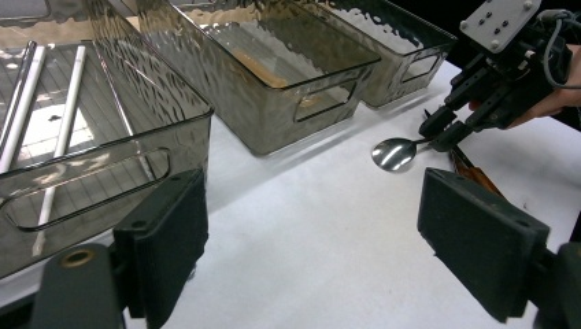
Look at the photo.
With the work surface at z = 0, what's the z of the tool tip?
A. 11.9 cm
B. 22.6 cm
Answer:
A
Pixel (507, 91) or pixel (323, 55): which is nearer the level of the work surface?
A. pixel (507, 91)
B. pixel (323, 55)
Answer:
B
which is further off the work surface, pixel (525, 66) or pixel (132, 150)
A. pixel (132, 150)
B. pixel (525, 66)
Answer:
B
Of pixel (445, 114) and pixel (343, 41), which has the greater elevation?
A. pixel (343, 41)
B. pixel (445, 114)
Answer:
A
